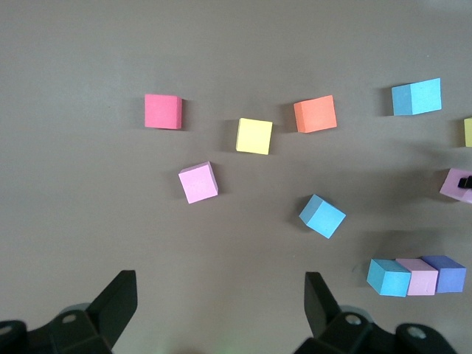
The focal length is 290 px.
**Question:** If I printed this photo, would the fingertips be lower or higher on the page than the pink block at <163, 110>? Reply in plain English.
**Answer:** The fingertips are lower in the photo.

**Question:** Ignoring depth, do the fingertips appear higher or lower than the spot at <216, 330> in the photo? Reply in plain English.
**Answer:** The fingertips are higher in the photo.

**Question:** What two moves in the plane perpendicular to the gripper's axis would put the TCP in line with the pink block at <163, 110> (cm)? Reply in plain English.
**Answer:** Aligning the claw with the pink block at <163, 110> in the tool frame takes 12.8 cm left and 15.9 cm up.

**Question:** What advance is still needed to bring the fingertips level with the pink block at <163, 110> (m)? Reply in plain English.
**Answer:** The pink block at <163, 110> lies ahead of the gripper tips, along the gripper axis, by 0.376 m.

